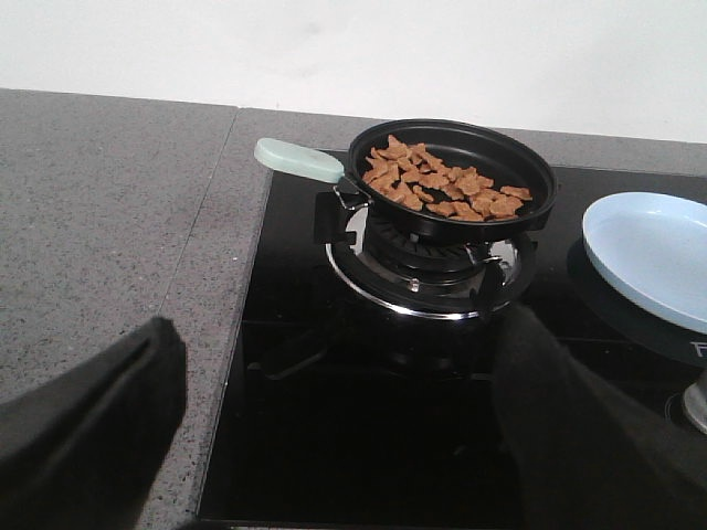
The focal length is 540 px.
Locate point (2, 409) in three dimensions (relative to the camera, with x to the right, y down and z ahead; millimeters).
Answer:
(-47, 22, 73)

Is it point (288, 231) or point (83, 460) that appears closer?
point (83, 460)

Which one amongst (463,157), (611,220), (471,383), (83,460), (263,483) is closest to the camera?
(83,460)

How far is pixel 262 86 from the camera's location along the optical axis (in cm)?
68.5

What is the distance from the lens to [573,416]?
0.286ft

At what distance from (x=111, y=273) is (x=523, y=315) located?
0.401m

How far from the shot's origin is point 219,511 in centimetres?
29.3

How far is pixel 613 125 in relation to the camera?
72.1cm

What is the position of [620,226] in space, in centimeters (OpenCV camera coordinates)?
(25.6, -1.3, 52.5)

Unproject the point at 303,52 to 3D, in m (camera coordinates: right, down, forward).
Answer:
(-0.062, -0.228, 0.658)

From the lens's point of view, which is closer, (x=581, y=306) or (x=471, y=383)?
(x=471, y=383)

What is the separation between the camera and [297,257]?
1.528ft

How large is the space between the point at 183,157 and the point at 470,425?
1.347 ft

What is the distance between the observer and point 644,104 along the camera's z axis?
0.702 meters

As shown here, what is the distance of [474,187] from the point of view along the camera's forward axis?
0.429 m

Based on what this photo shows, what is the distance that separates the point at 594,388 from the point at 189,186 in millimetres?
509

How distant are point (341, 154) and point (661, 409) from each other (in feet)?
1.296

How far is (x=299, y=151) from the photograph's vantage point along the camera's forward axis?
37.3cm

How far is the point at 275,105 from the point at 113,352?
645 mm

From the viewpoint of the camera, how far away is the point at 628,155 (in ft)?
2.230

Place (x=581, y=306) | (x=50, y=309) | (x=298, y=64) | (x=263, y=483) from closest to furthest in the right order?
(x=263, y=483), (x=50, y=309), (x=581, y=306), (x=298, y=64)

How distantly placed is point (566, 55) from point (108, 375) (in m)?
0.693

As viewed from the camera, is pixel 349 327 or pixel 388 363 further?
pixel 349 327
